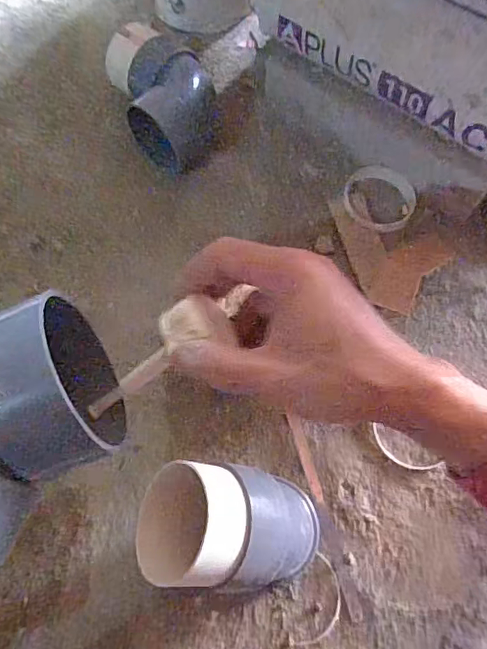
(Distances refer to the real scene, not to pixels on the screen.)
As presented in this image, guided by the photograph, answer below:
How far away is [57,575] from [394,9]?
686 mm

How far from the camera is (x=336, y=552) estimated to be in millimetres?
498

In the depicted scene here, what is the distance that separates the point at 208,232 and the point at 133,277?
0.11 m

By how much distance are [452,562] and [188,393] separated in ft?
1.01

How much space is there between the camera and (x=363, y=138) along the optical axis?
65.3 cm

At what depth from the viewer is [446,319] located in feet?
1.99

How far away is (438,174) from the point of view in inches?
24.73

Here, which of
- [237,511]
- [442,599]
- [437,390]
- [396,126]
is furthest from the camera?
[396,126]

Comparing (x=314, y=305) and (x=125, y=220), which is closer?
(x=314, y=305)

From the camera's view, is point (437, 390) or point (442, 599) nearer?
point (437, 390)

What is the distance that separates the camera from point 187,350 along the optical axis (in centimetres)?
27.0

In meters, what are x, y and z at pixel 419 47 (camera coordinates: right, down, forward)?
(0.195, -0.308, 0.566)

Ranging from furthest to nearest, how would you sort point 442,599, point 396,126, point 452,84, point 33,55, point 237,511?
1. point 33,55
2. point 396,126
3. point 452,84
4. point 442,599
5. point 237,511

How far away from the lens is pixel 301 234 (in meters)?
0.65

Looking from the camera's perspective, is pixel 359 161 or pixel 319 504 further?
pixel 359 161

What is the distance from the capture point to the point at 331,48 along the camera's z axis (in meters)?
0.62

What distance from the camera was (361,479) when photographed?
0.53 m

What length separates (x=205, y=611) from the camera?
48.0 cm

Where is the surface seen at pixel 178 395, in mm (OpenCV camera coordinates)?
(-70, 77, 554)

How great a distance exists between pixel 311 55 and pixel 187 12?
0.28 metres

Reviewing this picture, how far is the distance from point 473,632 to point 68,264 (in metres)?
0.58

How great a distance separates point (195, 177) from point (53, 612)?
521 mm

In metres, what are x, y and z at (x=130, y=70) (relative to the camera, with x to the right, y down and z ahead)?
(-0.148, -0.335, 0.672)
